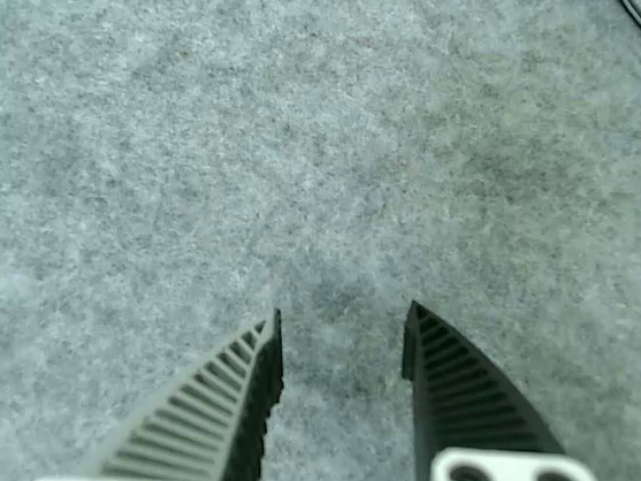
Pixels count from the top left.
**Depth reading at the point at <566, 354>?**
16.0 centimetres.

**What is the depth value of the point at <549, 353>?**
16.0 centimetres.

**Let me know the depth of the point at <355, 111>.**
16.3 centimetres.

**Checking: how far is the point at <54, 93> from my camera right now?**
15.6 centimetres.

**How far off is the point at <226, 181> from whoever took this picture?**
15.8 centimetres.

**What's the range from the camera to the point at <364, 211>?**
16.0 centimetres.

**Please tell me the depth of the point at <413, 272> as seen from the camera.**
15.9 centimetres.

